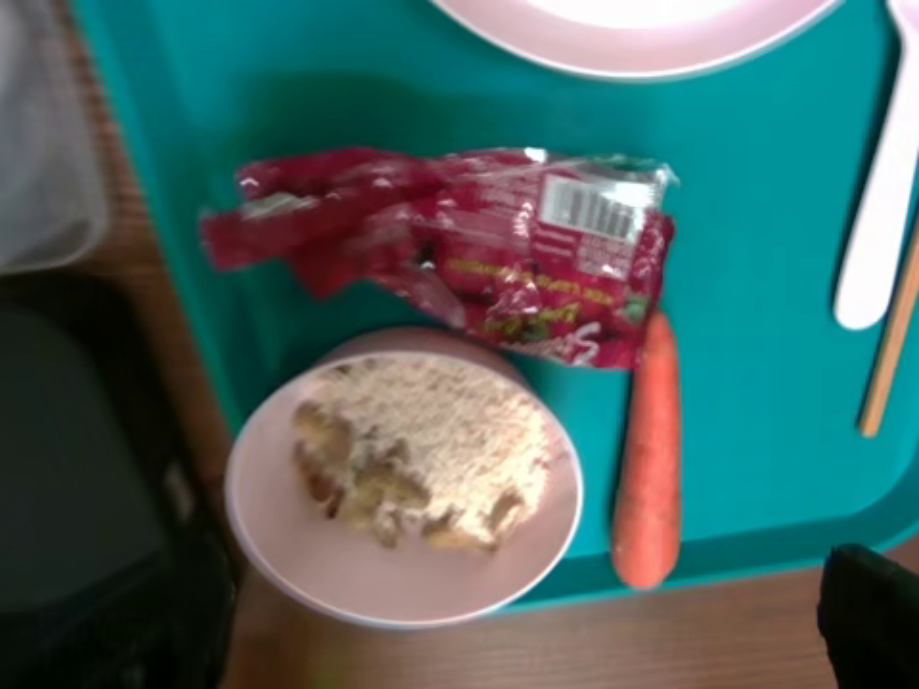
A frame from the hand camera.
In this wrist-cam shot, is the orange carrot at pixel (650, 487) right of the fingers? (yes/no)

yes

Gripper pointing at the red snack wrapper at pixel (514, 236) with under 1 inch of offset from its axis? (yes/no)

yes

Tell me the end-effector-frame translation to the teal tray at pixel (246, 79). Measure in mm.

Using the gripper's own axes, the move from the fingertips to the teal tray at pixel (246, 79) is 87 millimetres left, 62 millimetres up and 139 millimetres forward.

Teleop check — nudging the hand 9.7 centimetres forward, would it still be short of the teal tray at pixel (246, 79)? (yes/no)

yes

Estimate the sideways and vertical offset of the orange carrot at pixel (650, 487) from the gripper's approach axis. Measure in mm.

It's 51 millimetres right and 90 millimetres down in the gripper's frame.

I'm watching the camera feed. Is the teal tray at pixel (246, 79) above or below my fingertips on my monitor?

In the photo, the teal tray at pixel (246, 79) is above the fingertips.

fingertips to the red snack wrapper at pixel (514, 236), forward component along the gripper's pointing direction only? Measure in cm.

13.4 centimetres.

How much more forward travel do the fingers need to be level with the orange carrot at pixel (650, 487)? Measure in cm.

13.2 centimetres forward.

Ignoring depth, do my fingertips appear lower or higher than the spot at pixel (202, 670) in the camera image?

The fingertips are higher in the camera image.

